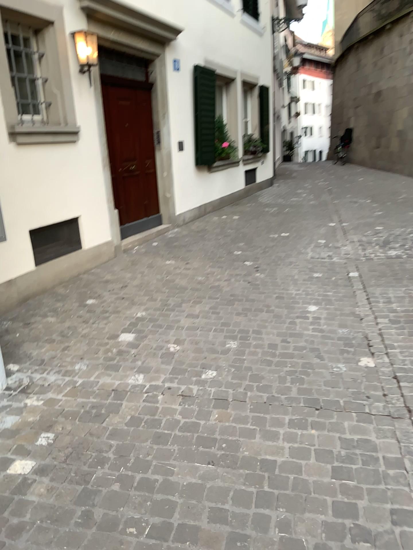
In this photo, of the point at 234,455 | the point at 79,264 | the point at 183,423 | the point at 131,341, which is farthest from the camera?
the point at 79,264

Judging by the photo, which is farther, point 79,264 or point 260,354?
point 79,264

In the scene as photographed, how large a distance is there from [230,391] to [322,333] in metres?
1.04

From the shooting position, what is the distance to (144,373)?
2.90 meters

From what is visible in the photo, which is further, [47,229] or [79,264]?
[79,264]

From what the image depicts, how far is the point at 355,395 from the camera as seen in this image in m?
2.62

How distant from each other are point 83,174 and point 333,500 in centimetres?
411

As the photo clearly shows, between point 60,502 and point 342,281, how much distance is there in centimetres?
334

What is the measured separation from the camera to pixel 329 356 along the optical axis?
3.05 m

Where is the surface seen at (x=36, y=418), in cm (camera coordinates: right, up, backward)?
(-92, -78, -247)

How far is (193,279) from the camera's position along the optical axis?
4590 mm

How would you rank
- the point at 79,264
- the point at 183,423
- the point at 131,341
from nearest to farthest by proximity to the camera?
the point at 183,423, the point at 131,341, the point at 79,264

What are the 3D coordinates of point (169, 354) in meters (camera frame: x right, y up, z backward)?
(-0.26, -0.56, -3.14)

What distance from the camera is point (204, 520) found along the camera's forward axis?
1.81 m

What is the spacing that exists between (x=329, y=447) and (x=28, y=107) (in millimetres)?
3748

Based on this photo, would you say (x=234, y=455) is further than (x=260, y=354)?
No

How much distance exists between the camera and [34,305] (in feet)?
13.3

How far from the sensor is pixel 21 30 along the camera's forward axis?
13.1 feet

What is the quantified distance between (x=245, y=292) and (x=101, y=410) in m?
2.03

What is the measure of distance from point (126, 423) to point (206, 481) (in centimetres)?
60

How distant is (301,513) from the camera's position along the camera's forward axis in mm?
1831

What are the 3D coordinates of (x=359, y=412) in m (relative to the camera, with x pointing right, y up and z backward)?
(0.82, -0.75, -2.47)

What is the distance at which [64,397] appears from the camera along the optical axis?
105 inches
